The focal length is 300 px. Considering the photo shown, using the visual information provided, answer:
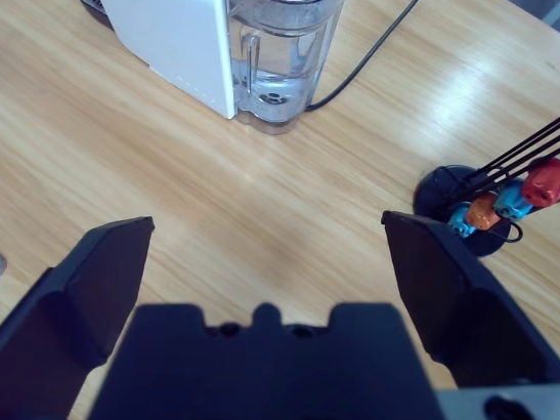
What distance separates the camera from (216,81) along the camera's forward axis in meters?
0.319

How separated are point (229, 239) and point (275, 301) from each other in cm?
8.3

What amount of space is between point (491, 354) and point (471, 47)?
1.637 feet

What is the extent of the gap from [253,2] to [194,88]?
0.160 metres

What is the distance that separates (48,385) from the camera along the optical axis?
0.065 m

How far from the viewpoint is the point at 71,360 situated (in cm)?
7.4

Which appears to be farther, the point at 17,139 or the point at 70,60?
the point at 70,60

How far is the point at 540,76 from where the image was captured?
436 mm

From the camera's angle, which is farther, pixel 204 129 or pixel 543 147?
pixel 204 129

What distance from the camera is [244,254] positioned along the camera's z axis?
12.68 inches

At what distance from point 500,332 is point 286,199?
286 millimetres

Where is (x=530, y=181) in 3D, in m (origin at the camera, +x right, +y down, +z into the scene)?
(0.186, -0.021, 0.231)

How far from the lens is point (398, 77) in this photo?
414 mm

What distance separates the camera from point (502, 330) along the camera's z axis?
0.066 meters

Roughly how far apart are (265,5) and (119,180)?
0.232 meters

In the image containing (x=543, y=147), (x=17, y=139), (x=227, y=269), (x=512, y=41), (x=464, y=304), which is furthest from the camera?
(x=512, y=41)

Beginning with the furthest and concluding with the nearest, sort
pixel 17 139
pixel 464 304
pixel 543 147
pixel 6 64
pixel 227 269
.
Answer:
pixel 6 64
pixel 17 139
pixel 227 269
pixel 543 147
pixel 464 304

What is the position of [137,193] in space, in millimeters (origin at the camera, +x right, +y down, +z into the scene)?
(-157, -19, 334)

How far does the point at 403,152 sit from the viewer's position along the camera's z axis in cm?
37.9

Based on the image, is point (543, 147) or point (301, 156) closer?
point (543, 147)

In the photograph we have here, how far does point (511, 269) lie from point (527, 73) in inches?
11.13

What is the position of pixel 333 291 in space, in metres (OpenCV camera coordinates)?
(0.056, 0.086, 0.318)

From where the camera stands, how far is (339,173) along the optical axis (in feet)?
1.191
